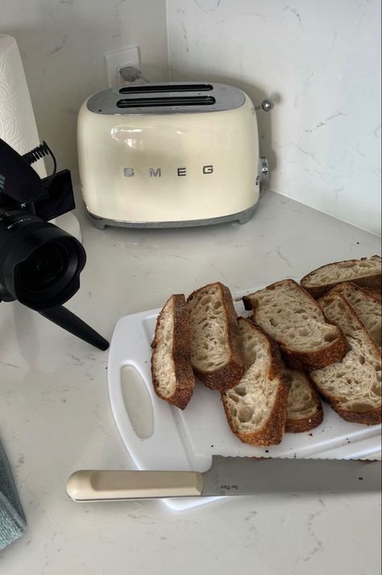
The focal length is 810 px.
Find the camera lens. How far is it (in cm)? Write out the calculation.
Pixel: (43, 267)
Edges: (20, 286), (66, 248)
Size in pixels = sqrt((66 - 20)**2 + (286 - 248)**2) = 60 px
Actual size ~ 6.9 cm
Depth = focal length * actual size / size in pixels = 810 * 6.9 / 60 = 93.2 cm
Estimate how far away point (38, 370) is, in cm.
102.0
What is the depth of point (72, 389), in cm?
99.2
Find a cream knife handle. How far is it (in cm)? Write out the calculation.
Pixel: (132, 484)
Edges: (66, 485), (201, 482)
Size in pixels = sqrt((201 - 66)**2 + (485 - 482)**2) = 135 px
Actual size ~ 13.9 cm
Depth = focal length * actual size / size in pixels = 810 * 13.9 / 135 = 83.4 cm
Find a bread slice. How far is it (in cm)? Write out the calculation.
Pixel: (259, 390)
Edges: (257, 327), (257, 443)
Size in pixels = 443 - 327 = 116 px
Actual size ~ 13.0 cm
Depth = focal length * actual size / size in pixels = 810 * 13.0 / 116 = 90.8 cm
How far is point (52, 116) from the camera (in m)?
1.299
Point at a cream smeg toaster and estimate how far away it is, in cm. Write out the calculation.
Pixel: (169, 155)
Edges: (79, 158), (264, 158)
Size in pixels = 264 - 79 = 185 px
Actual size ~ 26.9 cm
Depth = focal length * actual size / size in pixels = 810 * 26.9 / 185 = 117.8 cm
